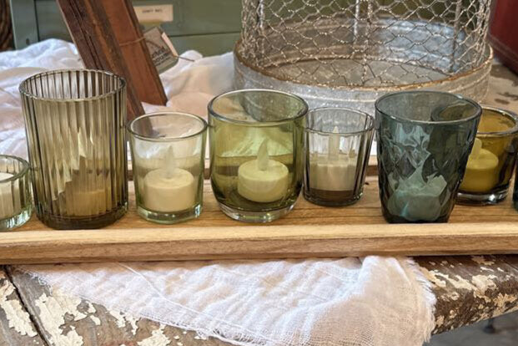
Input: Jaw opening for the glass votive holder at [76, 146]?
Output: 67 mm
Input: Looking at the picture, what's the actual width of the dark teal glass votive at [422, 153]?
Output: 63 mm
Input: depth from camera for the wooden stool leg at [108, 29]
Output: 1080 mm
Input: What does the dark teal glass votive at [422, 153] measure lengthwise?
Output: 91 mm
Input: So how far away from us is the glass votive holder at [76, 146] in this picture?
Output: 831 mm
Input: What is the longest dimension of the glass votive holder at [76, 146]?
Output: 110 mm
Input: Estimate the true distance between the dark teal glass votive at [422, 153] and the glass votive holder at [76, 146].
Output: 238 mm
